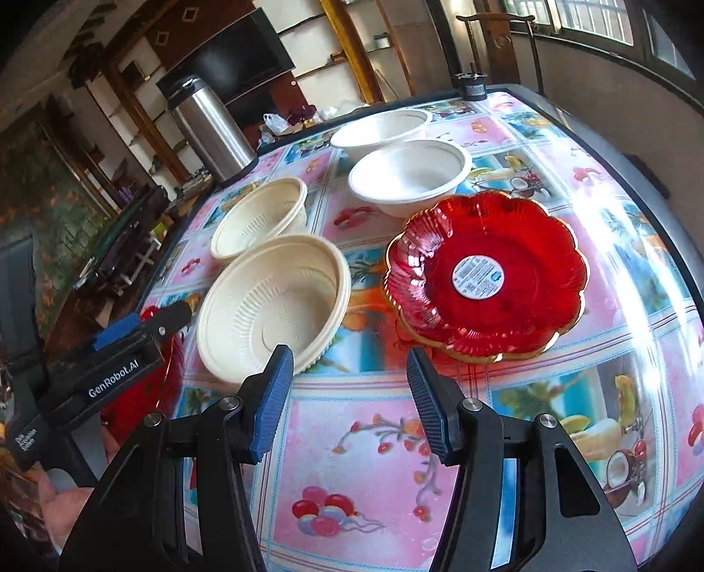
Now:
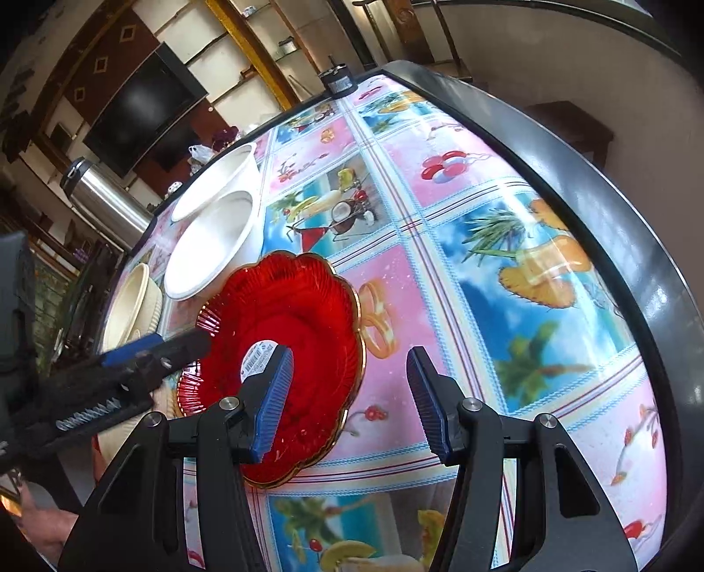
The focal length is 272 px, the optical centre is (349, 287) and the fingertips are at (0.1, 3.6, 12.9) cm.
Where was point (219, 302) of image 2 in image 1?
[441, 215]
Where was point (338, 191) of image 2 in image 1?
[511, 169]
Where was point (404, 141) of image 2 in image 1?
[553, 151]
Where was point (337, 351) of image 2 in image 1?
[554, 270]
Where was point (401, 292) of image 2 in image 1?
[582, 240]
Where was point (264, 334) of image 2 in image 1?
[476, 251]
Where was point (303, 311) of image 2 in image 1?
[513, 239]
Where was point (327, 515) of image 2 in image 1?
[552, 395]
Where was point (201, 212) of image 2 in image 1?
[380, 147]
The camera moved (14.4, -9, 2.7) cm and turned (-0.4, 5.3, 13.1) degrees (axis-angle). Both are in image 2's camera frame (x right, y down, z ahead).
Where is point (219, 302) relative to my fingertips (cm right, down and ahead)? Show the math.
Match in image 1: (441, 215)
Lens distortion: too large to triangulate
Estimated depth ≈ 20.5 cm
Right of the camera ≈ -10.6 cm
Down from the camera ≈ 1.2 cm
From the fingertips = (right, down, depth) − fingertips = (-10.6, 1.2, 20.5) − (0.1, 3.6, 12.9) = (-10.7, -2.4, 7.6) cm
Between the fingers? no
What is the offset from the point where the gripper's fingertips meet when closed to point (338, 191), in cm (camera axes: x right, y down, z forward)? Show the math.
Match in image 1: (511, 169)
Lens distortion: too large to triangulate
Estimated depth ≈ 24.9 cm
Right of the camera ≈ -1.0 cm
Down from the camera ≈ -9.2 cm
From the fingertips = (right, down, depth) − fingertips = (-1.0, -9.2, 24.9) − (0.1, 3.6, 12.9) = (-1.1, -12.8, 12.0) cm
Between the fingers? no
